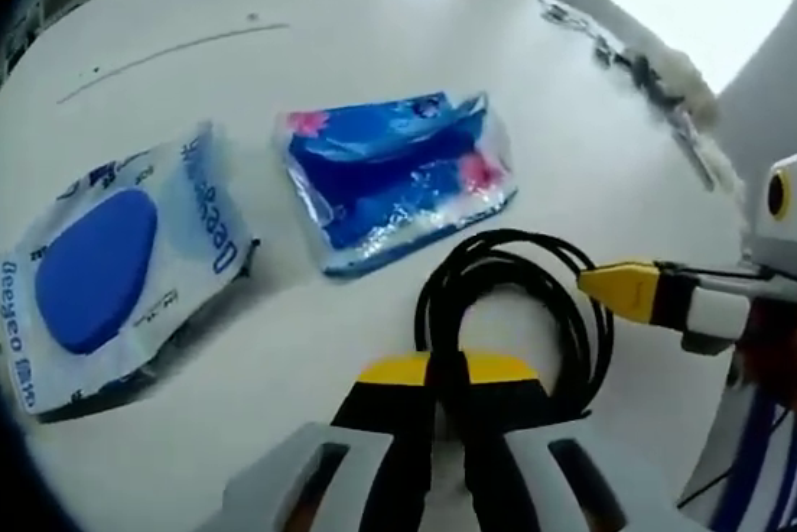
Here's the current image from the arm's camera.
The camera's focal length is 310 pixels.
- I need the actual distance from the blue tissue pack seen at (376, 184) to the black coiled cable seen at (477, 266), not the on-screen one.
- 0.069 meters
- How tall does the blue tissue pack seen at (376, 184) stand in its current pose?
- 0.039 meters
